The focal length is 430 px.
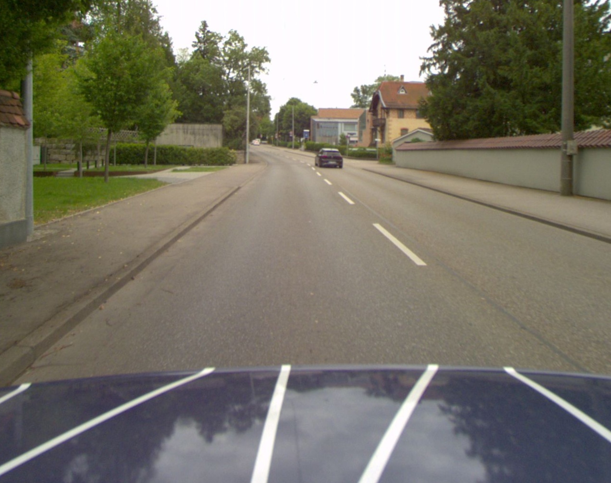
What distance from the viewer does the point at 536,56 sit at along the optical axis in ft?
61.5

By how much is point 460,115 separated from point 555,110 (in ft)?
18.6

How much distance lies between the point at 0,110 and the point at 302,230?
218 inches

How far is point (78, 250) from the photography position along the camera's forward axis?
662cm

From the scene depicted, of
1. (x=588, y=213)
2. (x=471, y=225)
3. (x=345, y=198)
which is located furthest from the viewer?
(x=345, y=198)

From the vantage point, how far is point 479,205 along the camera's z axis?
41.7 feet

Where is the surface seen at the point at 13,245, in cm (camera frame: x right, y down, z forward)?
(-410, 5, 607)

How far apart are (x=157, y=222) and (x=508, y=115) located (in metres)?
16.2

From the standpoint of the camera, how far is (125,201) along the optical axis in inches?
472

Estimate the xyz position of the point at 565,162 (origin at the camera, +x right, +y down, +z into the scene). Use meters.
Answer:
(7.58, -2.34, 12.81)

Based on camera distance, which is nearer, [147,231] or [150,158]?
[147,231]

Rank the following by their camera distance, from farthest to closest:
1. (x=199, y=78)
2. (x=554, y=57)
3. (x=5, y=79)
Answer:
(x=199, y=78), (x=554, y=57), (x=5, y=79)

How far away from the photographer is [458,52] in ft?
82.0

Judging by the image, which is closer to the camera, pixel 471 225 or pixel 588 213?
pixel 471 225

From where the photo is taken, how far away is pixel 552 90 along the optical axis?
810 inches

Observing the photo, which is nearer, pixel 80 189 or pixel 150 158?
pixel 80 189

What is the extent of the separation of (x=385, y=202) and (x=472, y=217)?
2804 millimetres

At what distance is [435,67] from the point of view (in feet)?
82.6

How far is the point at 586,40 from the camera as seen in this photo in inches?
643

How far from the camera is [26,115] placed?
6.38 meters

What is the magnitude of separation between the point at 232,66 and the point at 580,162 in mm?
51440

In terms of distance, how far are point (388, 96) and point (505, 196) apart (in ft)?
169

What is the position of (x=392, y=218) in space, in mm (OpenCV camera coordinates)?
(2007, -588, 10360)
